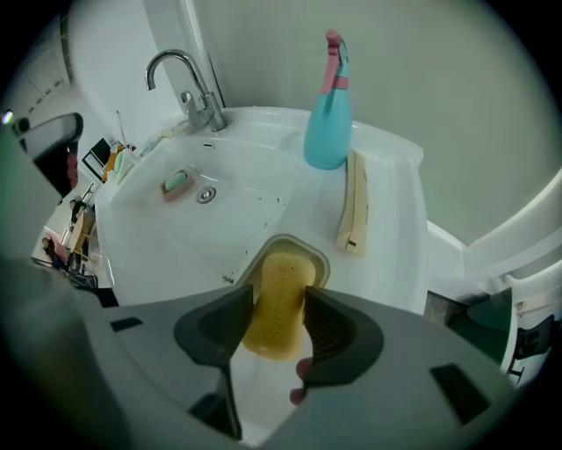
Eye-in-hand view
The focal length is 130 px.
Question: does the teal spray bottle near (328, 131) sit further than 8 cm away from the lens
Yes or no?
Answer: Yes.

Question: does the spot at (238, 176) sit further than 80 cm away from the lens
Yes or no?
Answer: No.

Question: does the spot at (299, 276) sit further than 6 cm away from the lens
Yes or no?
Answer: Yes.

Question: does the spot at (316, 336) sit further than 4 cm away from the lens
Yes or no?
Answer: Yes.

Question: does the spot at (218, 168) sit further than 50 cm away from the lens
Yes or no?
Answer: No.

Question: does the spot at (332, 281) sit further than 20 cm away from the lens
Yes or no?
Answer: No.

